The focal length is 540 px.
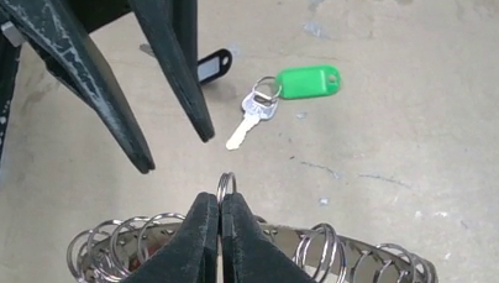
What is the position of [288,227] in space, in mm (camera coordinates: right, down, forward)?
(24, 54, 343)

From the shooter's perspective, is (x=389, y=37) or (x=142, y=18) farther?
(x=389, y=37)

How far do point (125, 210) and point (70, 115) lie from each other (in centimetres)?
9.9

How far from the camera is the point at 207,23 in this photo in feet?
1.483

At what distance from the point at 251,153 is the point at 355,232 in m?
0.090

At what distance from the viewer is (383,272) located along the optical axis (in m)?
0.321

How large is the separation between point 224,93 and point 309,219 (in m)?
0.121

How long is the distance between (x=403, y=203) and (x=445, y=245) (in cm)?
3.6

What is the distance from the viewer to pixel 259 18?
1.475 ft

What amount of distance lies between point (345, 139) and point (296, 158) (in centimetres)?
3.7

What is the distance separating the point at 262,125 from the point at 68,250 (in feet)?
0.520

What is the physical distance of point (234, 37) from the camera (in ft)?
1.443

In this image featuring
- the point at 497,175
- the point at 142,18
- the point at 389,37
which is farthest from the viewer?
the point at 389,37

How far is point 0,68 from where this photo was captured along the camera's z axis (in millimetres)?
431

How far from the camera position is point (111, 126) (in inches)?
6.55

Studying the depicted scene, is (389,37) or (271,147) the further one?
(389,37)

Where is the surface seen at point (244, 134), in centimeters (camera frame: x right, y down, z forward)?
(-0.4, -0.5, 38.6)

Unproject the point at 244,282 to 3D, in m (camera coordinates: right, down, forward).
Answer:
(-0.001, 0.022, 0.085)

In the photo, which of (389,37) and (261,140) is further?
(389,37)

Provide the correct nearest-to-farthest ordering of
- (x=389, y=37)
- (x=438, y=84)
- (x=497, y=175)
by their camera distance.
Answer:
(x=497, y=175)
(x=438, y=84)
(x=389, y=37)

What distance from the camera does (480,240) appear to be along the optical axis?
332 millimetres

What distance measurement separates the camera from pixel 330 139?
14.93 inches

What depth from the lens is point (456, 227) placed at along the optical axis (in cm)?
33.8
